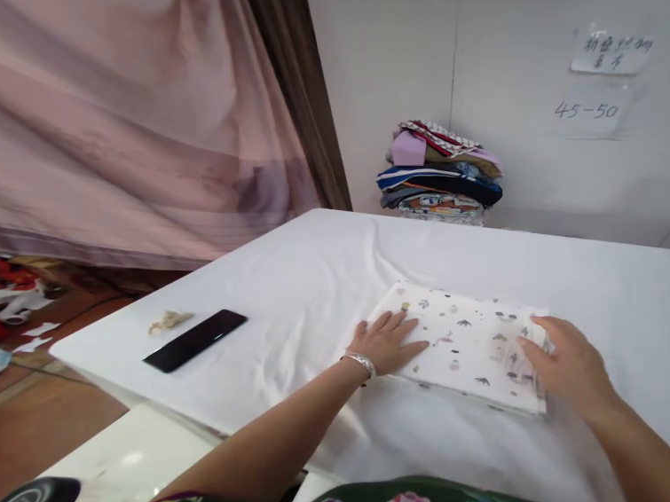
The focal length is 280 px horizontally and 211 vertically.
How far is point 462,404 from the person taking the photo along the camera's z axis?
0.32m

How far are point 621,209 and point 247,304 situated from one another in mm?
1456

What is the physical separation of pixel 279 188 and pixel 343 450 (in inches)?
60.51

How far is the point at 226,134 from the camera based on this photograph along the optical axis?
1.39 m

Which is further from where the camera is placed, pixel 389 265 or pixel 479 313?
pixel 389 265

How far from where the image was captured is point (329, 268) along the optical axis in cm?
71.2

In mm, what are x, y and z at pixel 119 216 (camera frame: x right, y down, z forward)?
(-645, -128, 1129)

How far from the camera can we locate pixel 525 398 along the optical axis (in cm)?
26.5

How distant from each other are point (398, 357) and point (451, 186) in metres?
0.82

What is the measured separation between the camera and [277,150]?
1602 mm

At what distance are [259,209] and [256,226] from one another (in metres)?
0.12

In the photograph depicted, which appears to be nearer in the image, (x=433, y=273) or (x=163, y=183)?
(x=433, y=273)

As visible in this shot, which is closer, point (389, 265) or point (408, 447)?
point (408, 447)

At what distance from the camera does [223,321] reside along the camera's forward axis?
1.991 ft

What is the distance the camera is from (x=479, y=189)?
0.91m

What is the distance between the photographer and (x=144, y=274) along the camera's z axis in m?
1.93

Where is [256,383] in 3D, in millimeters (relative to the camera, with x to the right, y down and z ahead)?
(-116, 272, 446)

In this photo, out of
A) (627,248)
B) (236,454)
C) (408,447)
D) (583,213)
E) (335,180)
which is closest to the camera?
(236,454)

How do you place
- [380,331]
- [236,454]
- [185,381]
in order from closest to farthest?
[236,454] < [380,331] < [185,381]

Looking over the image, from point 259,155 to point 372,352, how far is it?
56.96 inches

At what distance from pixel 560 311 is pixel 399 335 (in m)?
0.29

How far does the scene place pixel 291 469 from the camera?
0.28 m

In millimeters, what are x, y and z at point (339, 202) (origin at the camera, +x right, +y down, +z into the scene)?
(55, -422, 1973)
